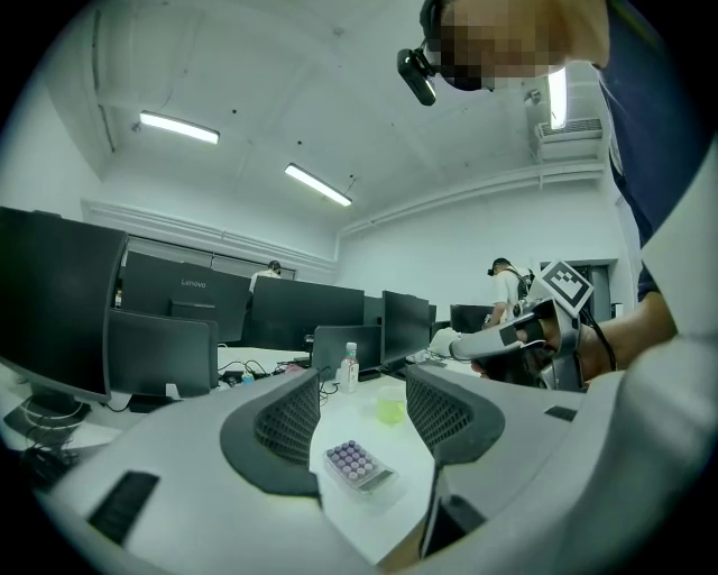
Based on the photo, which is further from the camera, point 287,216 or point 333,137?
point 287,216

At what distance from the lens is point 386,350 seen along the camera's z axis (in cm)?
68.6

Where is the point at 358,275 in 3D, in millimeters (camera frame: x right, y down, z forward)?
(-57, -207, 3621)

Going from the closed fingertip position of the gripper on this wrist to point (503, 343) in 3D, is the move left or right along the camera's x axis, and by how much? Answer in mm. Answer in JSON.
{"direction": "right", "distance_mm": 136}

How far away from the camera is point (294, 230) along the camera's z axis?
3.29 metres

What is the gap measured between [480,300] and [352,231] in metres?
2.88

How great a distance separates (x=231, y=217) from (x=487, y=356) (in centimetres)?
353.3

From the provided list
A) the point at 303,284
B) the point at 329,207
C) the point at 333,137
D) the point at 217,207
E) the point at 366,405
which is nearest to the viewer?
the point at 366,405

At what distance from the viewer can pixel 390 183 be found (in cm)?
284.0

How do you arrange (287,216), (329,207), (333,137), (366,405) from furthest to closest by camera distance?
(329,207)
(287,216)
(333,137)
(366,405)

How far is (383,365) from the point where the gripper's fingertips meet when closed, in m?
0.89

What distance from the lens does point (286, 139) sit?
1.95m

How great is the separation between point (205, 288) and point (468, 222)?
3.04 m

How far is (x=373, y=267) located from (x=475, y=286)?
75.09 inches

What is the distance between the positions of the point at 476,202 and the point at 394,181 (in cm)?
145.9

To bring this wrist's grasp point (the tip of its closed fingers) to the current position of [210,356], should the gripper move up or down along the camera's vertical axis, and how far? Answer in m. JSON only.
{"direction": "down", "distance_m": 0.171}

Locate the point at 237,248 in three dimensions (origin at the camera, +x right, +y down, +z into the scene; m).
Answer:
(-2.175, -0.643, 2.549)

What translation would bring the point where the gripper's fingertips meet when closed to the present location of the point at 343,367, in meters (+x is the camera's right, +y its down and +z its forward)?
(-0.076, 0.272, 0.514)

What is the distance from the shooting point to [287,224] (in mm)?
3187

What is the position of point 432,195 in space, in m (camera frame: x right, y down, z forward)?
(1.148, -1.439, 2.416)

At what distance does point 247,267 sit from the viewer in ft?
9.97

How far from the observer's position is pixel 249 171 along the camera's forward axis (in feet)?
7.72

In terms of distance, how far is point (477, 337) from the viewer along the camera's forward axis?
0.16 metres

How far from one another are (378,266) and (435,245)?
1.16 metres

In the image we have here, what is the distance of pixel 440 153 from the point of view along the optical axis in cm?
197.8

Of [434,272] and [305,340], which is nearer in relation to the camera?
[305,340]

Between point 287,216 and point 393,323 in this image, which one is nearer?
point 393,323
